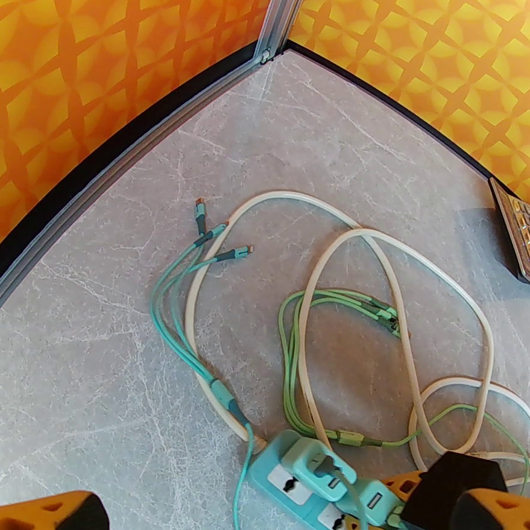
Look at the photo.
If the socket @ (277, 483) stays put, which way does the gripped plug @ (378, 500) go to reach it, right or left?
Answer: left
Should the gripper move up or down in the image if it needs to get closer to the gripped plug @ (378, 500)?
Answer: down
